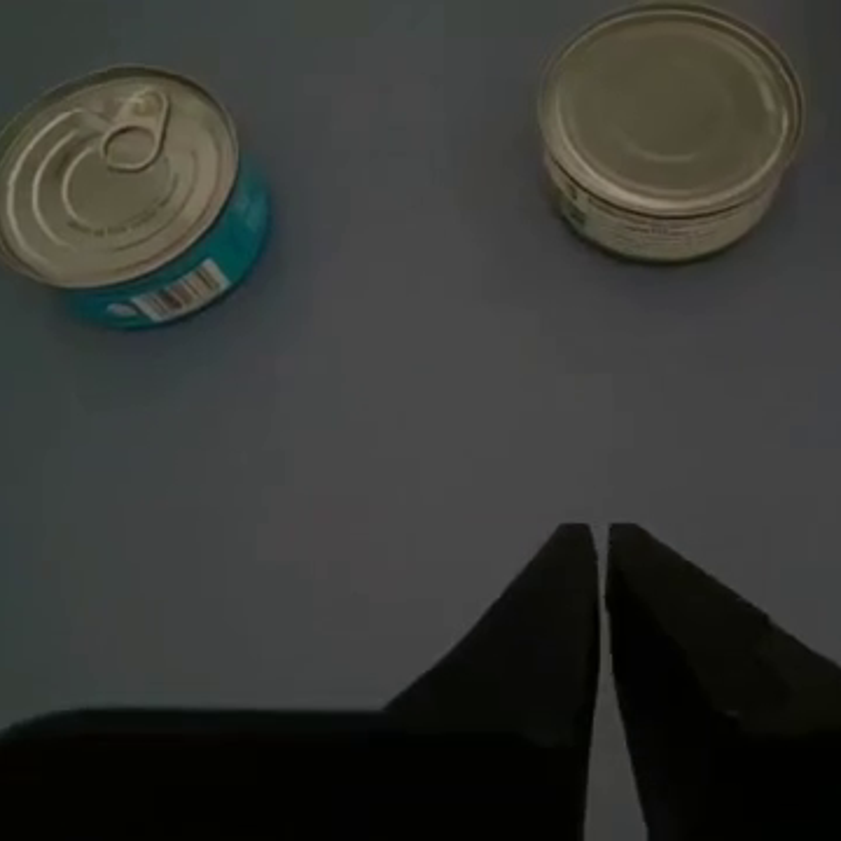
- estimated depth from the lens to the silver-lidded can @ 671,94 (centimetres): 24.8
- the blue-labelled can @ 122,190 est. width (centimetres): 8.2
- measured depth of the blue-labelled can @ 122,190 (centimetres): 24.9
